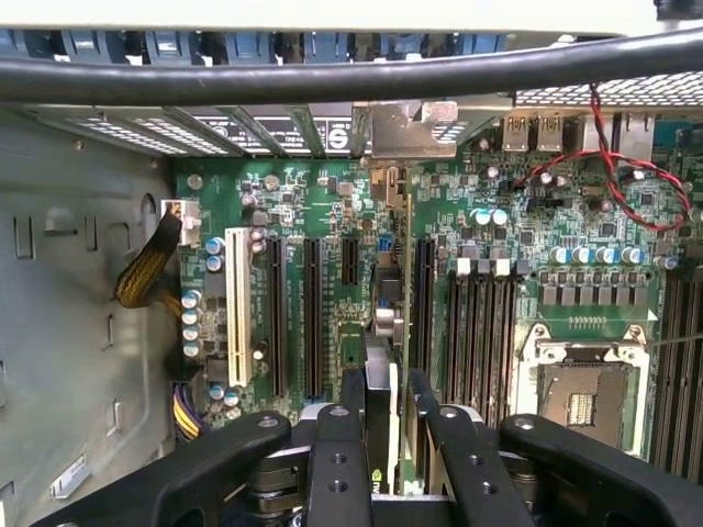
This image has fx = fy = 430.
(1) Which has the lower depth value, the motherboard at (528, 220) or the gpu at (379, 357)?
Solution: the gpu
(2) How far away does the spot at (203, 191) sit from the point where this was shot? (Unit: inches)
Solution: 9.3 in
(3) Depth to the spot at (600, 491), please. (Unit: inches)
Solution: 3.3 in
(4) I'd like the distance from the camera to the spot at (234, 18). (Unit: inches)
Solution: 3.2 in
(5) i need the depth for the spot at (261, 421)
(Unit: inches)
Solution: 4.1 in
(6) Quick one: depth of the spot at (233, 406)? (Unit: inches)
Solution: 9.8 in
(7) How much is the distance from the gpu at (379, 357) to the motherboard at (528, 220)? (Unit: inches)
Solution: 5.4 in
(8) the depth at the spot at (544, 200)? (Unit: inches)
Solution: 8.9 in
